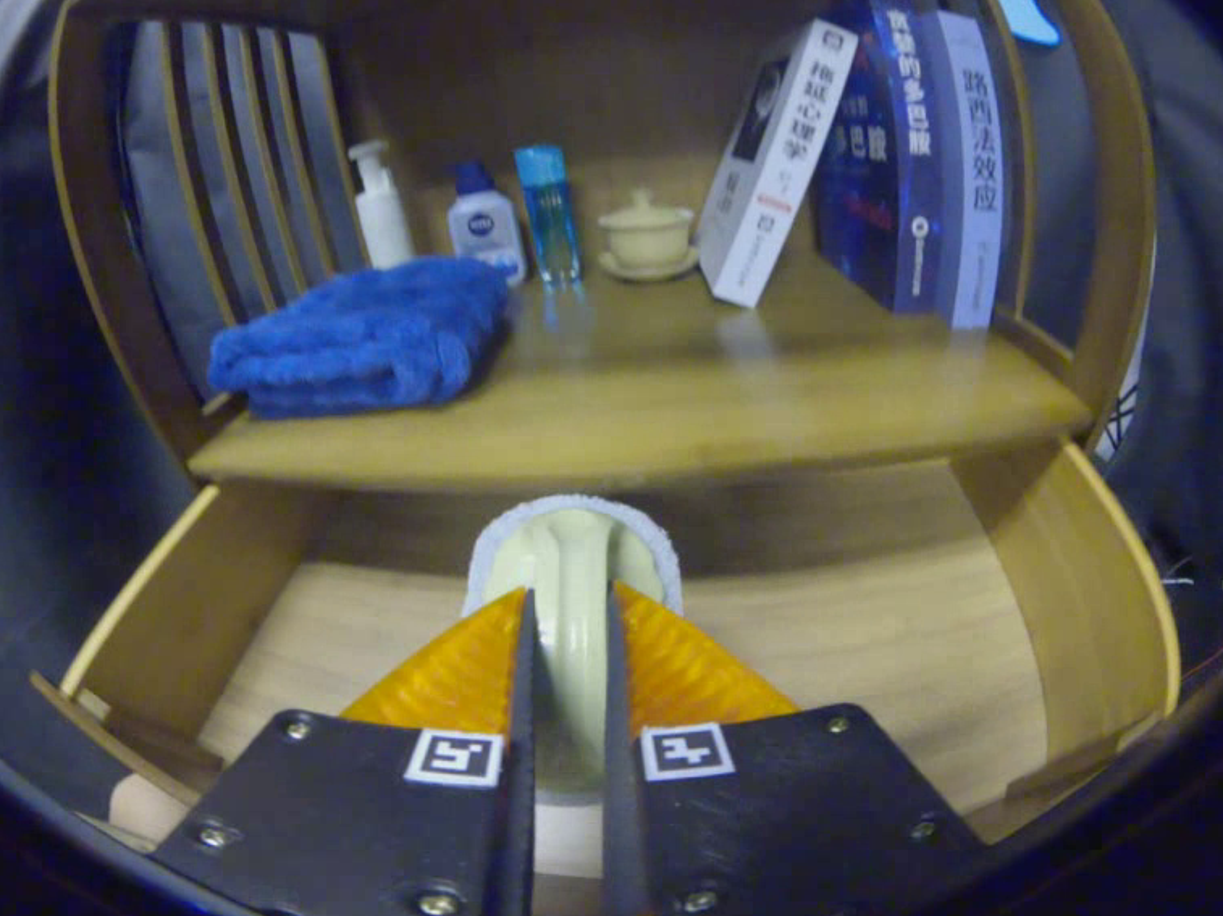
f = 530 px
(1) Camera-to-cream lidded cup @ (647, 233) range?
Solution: 0.396m
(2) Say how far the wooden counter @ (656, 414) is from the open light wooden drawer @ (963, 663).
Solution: 0.248m
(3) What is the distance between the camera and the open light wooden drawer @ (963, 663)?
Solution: 0.193m
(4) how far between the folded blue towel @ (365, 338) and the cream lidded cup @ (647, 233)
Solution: 0.237m
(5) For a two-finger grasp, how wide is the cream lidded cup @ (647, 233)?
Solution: 0.074m
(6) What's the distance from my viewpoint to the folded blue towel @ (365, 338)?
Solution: 0.278m
